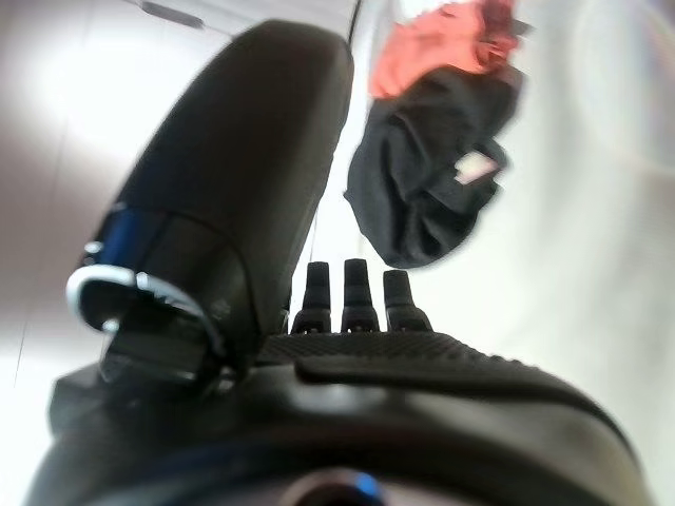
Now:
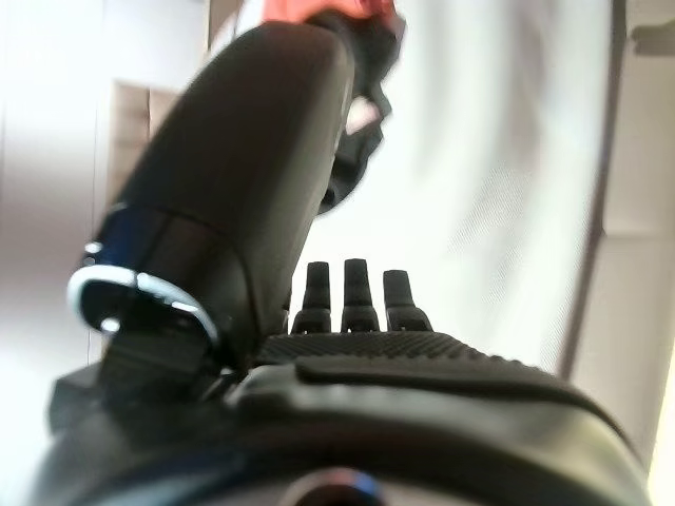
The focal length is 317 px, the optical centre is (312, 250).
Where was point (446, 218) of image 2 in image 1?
[573, 279]
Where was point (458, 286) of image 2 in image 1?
[588, 358]
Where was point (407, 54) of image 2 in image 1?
[523, 112]
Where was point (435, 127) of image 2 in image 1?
[556, 182]
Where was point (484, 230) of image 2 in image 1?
[621, 295]
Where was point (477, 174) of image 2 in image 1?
[609, 233]
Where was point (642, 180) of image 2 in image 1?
out of view
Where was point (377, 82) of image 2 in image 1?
[490, 139]
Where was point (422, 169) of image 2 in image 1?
[541, 225]
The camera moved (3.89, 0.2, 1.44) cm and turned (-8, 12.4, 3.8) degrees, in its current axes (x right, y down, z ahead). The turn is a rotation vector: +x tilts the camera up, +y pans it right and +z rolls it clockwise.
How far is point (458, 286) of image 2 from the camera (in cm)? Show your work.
In image 1: (588, 358)
Lens distortion: small
With the camera's turn undone = (588, 358) rotated by (8, -12.4, -3.8) degrees = (483, 286)
Disparity in x = 483 − 458 = 25 px
Pixels from centre = 483 − 312 = 171 px
Depth = (focal length × move right − pixels from centre × move ahead) ÷ disparity = (317 × 3.89 − 171 × 1.44) ÷ 25 = (1233.13 − 246.24) ÷ 25 = 986.89 ÷ 25 = 39.5 cm
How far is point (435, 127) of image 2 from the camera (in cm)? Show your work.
In image 1: (556, 182)
Lens distortion: small
With the camera's turn undone = (556, 182) rotated by (8, -12.4, -3.8) degrees = (462, 133)
Disparity in x = 462 − 435 = 27 px
Pixels from centre = 462 − 312 = 150 px
Depth = (focal length × move right − pixels from centre × move ahead) ÷ disparity = (317 × 3.89 − 150 × 1.44) ÷ 27 = (1233.13 − 216) ÷ 27 = 1017.13 ÷ 27 = 37.7 cm
